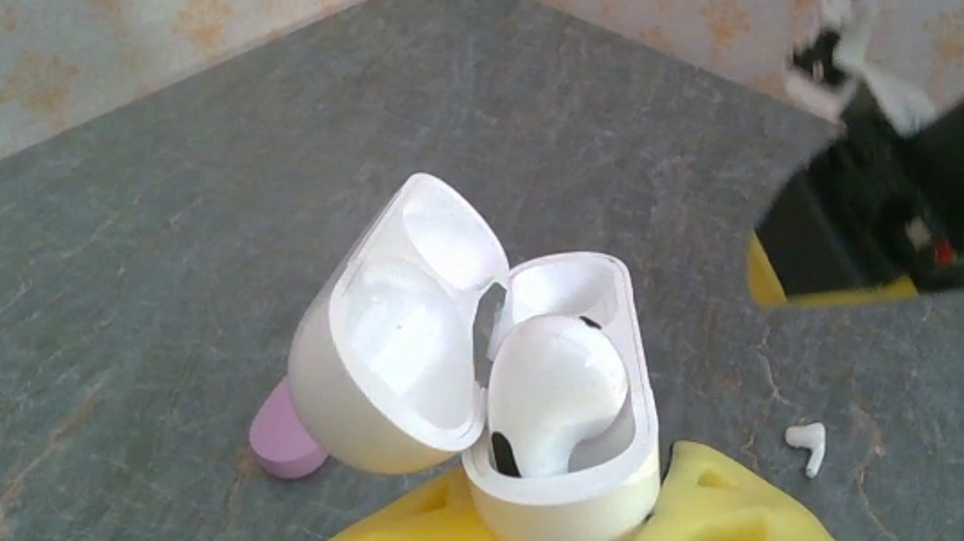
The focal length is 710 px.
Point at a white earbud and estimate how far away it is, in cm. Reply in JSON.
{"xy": [556, 383], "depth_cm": 7.3}
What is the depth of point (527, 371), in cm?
7.4
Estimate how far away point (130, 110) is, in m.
0.585
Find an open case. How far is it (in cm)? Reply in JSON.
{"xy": [565, 525], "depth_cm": 6.8}
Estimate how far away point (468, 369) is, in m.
0.081
